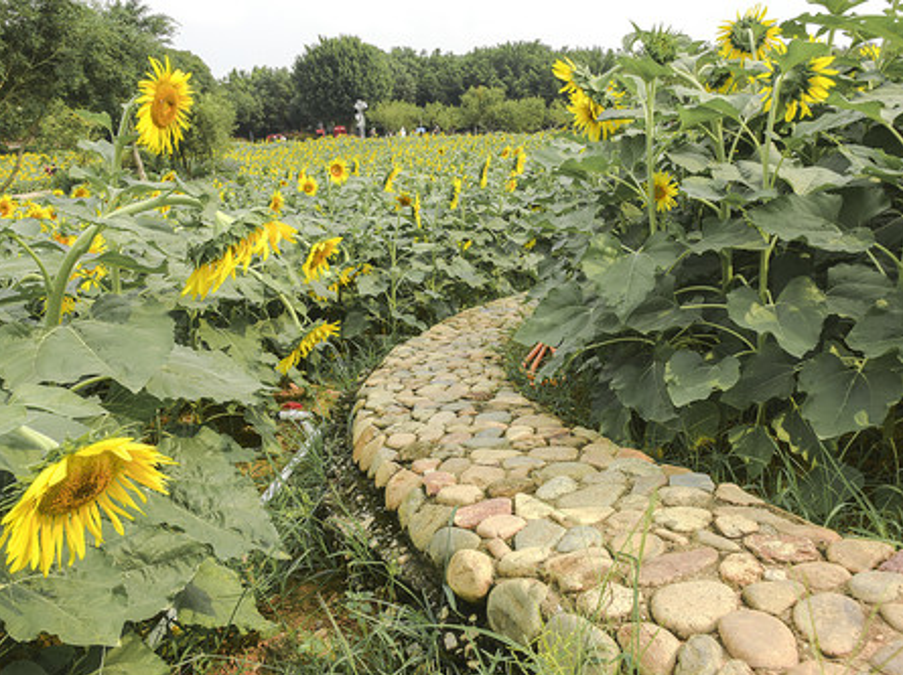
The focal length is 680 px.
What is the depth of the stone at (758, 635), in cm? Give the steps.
Endpoints: (719, 620), (798, 662)
True size ~ 16.8 cm
Apparent size = sqrt((798 - 719)**2 + (662 - 620)**2) = 89 px
Distance = focal length * true size / apparent size = 680 * 16.8 / 89 = 128.4 cm
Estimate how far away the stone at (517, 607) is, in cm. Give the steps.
Endpoints: (521, 578), (521, 645)
True size ~ 15.2 cm
Apparent size = 645 - 578 = 67 px
Distance = focal length * true size / apparent size = 680 * 15.2 / 67 = 154.3 cm
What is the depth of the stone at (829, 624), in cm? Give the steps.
Endpoints: (792, 620), (866, 620)
True size ~ 14.1 cm
Apparent size = 866 - 792 = 74 px
Distance = focal length * true size / apparent size = 680 * 14.1 / 74 = 129.6 cm
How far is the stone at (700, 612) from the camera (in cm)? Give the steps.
Endpoints: (651, 616), (739, 597)
True size ~ 18.4 cm
Apparent size = sqrt((739 - 651)**2 + (616 - 597)**2) = 90 px
Distance = focal length * true size / apparent size = 680 * 18.4 / 90 = 139.0 cm
